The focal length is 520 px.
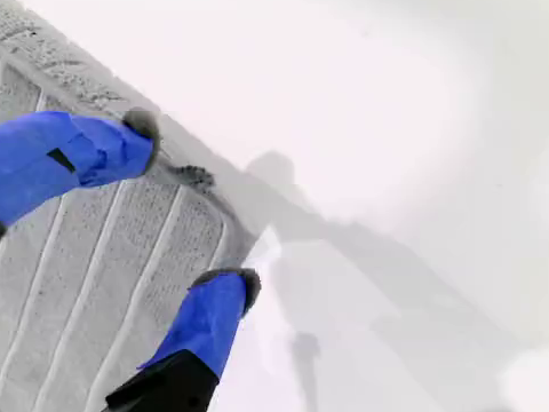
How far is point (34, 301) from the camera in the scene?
247 millimetres

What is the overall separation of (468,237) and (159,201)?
0.114m

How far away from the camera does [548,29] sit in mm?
141

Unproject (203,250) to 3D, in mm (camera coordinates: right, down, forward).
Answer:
(-28, 17, 199)

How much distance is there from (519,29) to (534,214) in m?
0.052

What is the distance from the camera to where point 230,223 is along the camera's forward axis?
195mm

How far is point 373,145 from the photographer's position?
0.169 m

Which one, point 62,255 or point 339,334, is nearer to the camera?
point 339,334

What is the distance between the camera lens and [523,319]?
15.5 cm

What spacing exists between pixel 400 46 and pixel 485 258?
7.0 centimetres

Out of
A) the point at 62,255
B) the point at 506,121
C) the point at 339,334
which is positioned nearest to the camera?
the point at 506,121

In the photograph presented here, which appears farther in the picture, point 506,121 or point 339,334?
point 339,334

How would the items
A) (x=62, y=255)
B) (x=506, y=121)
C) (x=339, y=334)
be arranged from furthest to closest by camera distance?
(x=62, y=255) > (x=339, y=334) > (x=506, y=121)

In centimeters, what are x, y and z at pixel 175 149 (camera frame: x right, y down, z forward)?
(-3.9, -2.2, 20.4)

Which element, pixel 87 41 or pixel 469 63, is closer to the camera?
pixel 469 63

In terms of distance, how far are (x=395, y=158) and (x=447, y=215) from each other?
2.4 centimetres

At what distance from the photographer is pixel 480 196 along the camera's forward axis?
15.6 centimetres

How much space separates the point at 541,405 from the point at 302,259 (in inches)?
3.48

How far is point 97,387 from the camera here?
23.7 centimetres

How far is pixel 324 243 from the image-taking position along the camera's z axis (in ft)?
0.600

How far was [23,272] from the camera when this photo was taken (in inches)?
9.75

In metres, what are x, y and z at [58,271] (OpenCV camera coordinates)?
(-0.098, 0.030, 0.236)

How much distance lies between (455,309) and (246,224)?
80 mm
